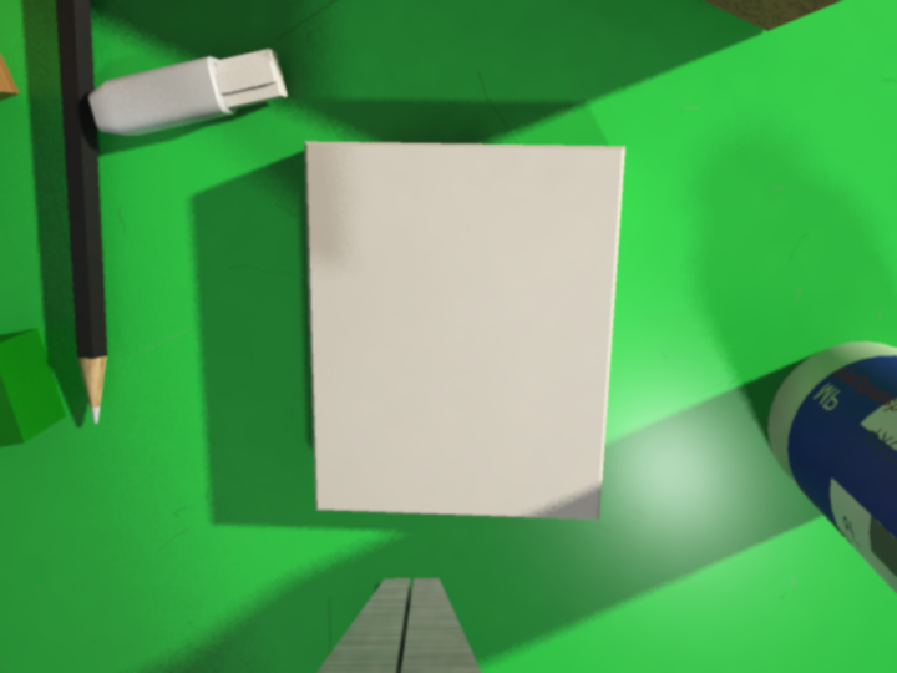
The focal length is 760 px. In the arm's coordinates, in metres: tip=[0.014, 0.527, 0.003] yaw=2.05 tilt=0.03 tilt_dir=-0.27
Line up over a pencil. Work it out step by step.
Pencil: at (82, 193)
Going straight down, the gripper lands at: (445, 407)
Offset right in the picture ≈ -0.098 m
Offset up in the picture ≈ 0.057 m
Picture right, in the arm's axes = (cos(yaw), sin(yaw)) = (cos(2.05), sin(2.05)) = (-0.461, 0.887)
Picture up, in the arm's axes = (-sin(yaw), cos(yaw)) = (-0.887, -0.461)
Move = offset right × picture right + offset up × picture up = -0.098 × (-0.461, 0.887) + 0.057 × (-0.887, -0.461) = (-0.005, -0.113) m
Goal = tip + move = (0.014, 0.527) + (-0.005, -0.113) = (0.009, 0.414) m
Length of the move = √((-0.005)² + (-0.113)²) = 0.113 m
Lined up already (within 0.02 m)? 0.113 ≥ 0.02, so no
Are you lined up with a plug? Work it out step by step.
Plug: at (186, 92)
Going straight down, the gripper lands at: (445, 407)
Offset right in the picture ≈ -0.063 m
Offset up in the picture ≈ 0.082 m
Picture right, in the arm's axes = (cos(yaw), sin(yaw)) = (cos(2.05), sin(2.05)) = (-0.461, 0.887)
Picture up, in the arm's axes = (-sin(yaw), cos(yaw)) = (-0.887, -0.461)
Move = offset right × picture right + offset up × picture up = -0.063 × (-0.461, 0.887) + 0.082 × (-0.887, -0.461) = (-0.044, -0.094) m
Goal = tip + move = (0.014, 0.527) + (-0.044, -0.094) = (-0.030, 0.433) m
Length of the move = √((-0.044)² + (-0.094)²) = 0.104 m
Lined up (within 0.02 m)? 0.104 ≥ 0.02, so no
